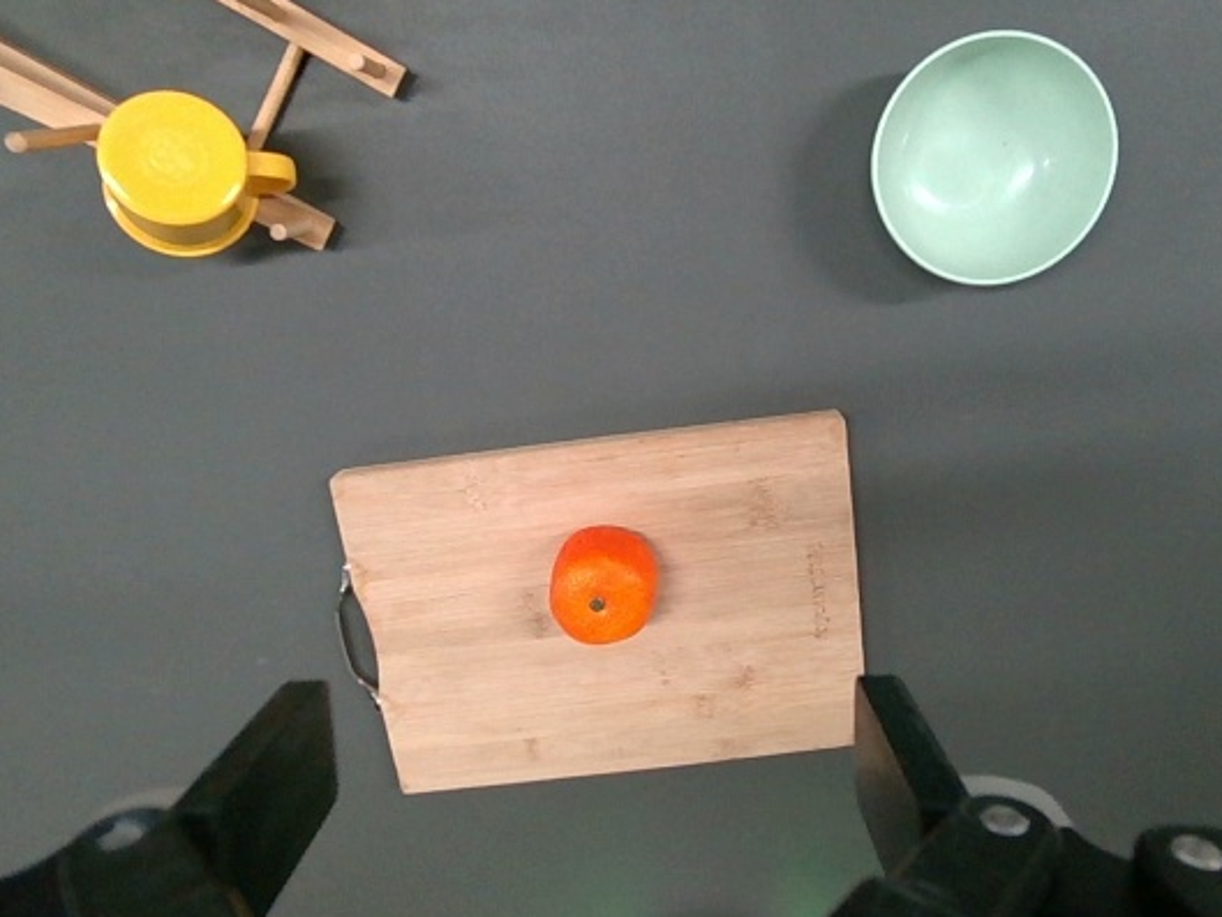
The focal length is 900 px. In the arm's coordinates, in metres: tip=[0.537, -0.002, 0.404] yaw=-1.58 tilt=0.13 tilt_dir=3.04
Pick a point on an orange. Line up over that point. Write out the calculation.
Orange: at (604, 583)
Where the gripper would land: (644, 358)
Offset right in the picture ≈ -0.025 m
Offset up in the picture ≈ -0.122 m
Picture right, in the arm's axes = (cos(yaw), sin(yaw)) = (cos(-1.58), sin(-1.58)) = (-0.009, -1.000)
Picture up, in the arm's axes = (-sin(yaw), cos(yaw)) = (1.000, -0.009)
Move = offset right × picture right + offset up × picture up = -0.025 × (-0.009, -1.000) + (-0.122) × (1.000, -0.009) = (-0.122, 0.026) m
Goal = tip + move = (0.537, -0.002) + (-0.122, 0.026) = (0.415, 0.024) m
Length of the move = √((-0.122)² + 0.026²) = 0.125 m
Lined up already (within 0.02 m)? 0.125 ≥ 0.02, so no
